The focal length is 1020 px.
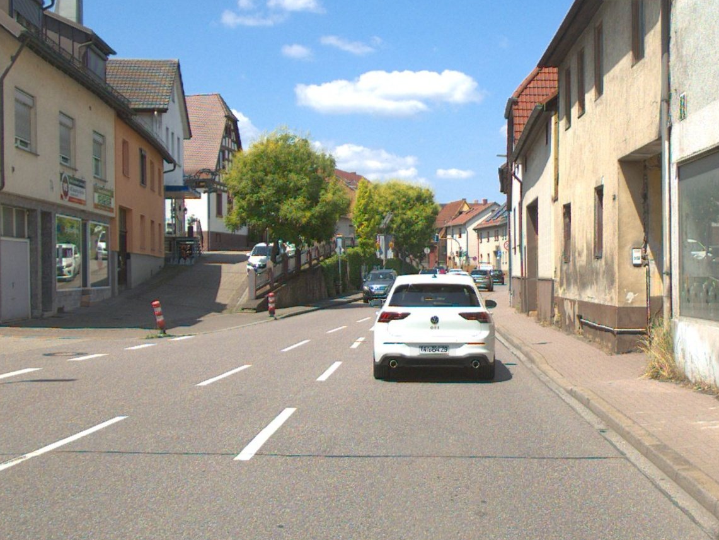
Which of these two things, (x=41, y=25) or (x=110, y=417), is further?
(x=41, y=25)

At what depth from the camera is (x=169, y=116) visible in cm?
5704

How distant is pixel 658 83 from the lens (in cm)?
1373

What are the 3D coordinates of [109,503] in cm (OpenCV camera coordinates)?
(-160, 142, 670)

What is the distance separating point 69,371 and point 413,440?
28.8ft

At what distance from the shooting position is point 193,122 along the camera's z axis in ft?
239

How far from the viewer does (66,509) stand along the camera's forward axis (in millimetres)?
6538

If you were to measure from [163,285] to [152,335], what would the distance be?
19.3 m

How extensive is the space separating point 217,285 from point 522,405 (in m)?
35.7

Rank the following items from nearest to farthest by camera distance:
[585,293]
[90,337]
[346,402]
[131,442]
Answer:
[131,442], [346,402], [585,293], [90,337]

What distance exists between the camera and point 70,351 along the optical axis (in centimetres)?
2106

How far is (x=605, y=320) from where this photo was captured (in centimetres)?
1735

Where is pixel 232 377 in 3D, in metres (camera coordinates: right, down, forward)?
(-1.78, 1.45, 14.65)

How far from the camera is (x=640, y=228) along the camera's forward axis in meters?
16.3

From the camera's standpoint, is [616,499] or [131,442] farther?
[131,442]

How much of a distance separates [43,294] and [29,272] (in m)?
1.26

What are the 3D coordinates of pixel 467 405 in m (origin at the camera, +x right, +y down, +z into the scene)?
(1.22, 1.46, 11.38)

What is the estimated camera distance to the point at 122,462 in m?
8.08

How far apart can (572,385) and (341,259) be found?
1945 inches

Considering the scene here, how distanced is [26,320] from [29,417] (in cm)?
1873

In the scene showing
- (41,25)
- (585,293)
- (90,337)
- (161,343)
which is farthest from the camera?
(41,25)

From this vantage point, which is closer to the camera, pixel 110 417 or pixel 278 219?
pixel 110 417

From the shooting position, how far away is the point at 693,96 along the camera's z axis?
11836 mm
